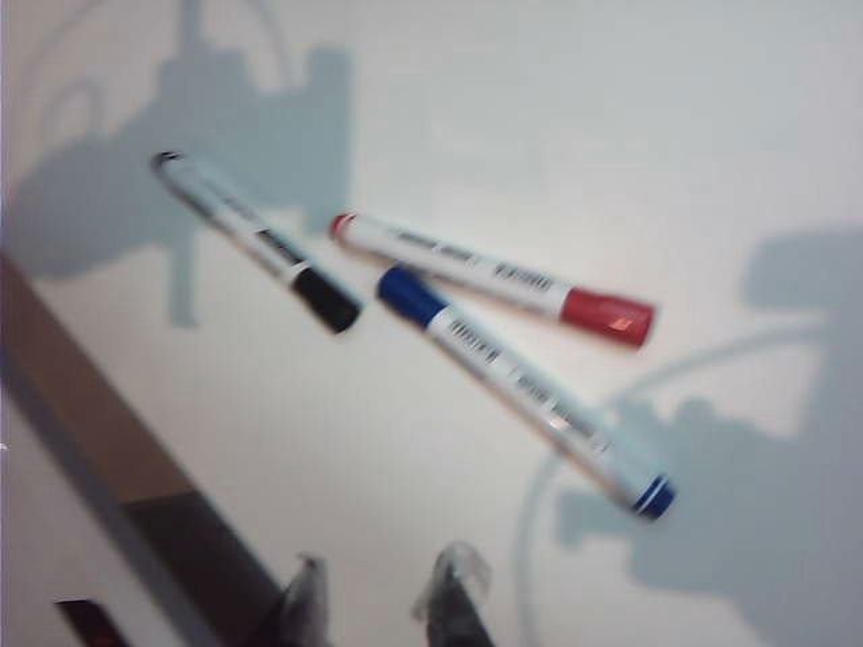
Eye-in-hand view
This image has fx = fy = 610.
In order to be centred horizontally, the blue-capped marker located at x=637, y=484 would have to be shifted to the left.
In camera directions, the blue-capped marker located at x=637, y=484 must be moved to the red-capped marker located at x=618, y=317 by 0.006 metres to the left, 0.060 metres up and 0.004 metres forward.
